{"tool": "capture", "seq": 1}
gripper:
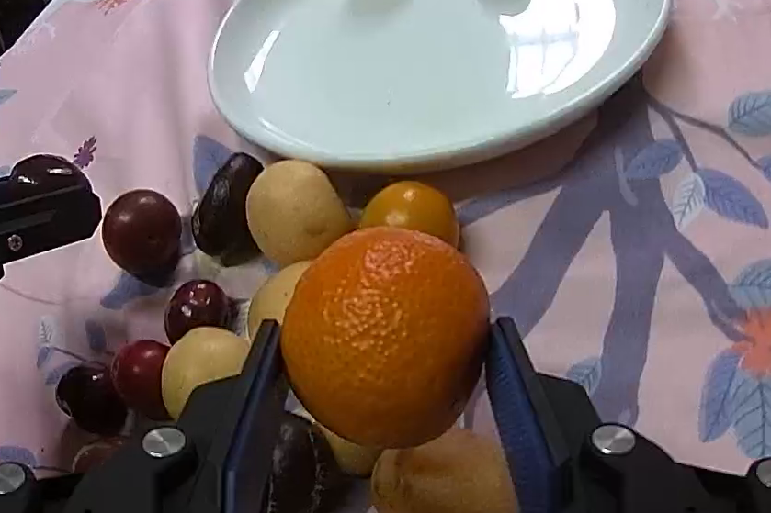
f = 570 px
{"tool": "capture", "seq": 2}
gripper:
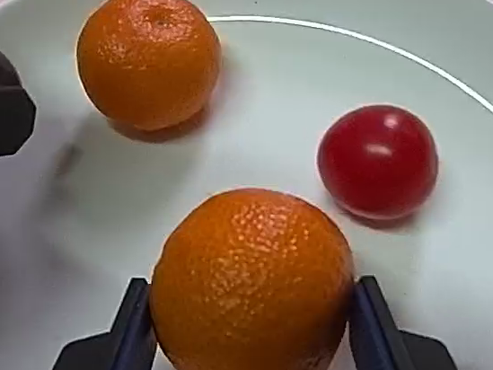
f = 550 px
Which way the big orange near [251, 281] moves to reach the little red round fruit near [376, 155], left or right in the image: right.
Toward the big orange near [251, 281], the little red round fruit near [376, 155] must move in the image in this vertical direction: down.
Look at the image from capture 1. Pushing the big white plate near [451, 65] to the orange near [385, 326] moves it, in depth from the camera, closer
